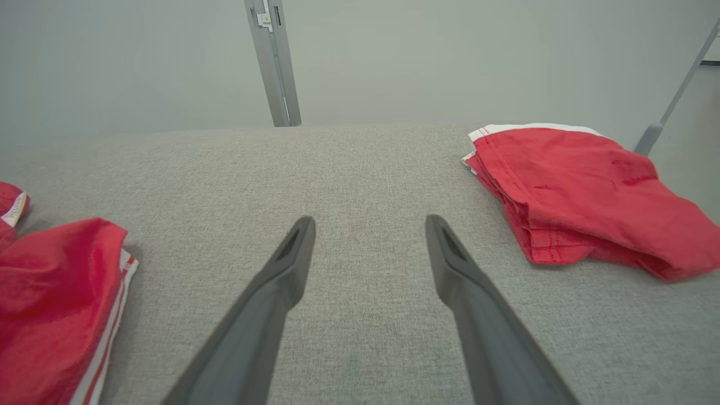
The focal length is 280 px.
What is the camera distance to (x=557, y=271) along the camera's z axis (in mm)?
191

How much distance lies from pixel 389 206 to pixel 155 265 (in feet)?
0.61

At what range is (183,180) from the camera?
283 millimetres

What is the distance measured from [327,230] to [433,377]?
12.3 cm

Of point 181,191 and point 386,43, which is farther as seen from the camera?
point 386,43

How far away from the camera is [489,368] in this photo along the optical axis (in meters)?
0.06

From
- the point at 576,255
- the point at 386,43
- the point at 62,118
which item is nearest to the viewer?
the point at 576,255

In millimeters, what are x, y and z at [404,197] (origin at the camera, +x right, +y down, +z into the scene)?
(42, -3, 255)

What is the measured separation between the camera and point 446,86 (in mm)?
663

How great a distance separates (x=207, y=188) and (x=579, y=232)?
31.4 cm

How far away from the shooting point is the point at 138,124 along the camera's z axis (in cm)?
72.7

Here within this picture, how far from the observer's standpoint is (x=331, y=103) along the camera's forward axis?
2.297 feet

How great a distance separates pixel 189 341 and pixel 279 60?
2.071 feet

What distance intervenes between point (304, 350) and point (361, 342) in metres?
0.03

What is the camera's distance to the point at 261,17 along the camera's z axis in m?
0.58

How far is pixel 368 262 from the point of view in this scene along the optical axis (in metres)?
0.20

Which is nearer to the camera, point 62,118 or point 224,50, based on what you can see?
point 224,50

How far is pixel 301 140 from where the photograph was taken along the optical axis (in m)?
0.36

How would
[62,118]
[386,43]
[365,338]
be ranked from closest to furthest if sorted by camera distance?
[365,338]
[386,43]
[62,118]

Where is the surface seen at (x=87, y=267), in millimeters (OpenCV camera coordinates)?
(-174, 43, 170)

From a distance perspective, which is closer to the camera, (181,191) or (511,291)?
(511,291)

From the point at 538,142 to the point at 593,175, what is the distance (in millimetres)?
54

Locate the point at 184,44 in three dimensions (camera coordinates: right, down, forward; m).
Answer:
(-0.389, -0.350, 0.606)
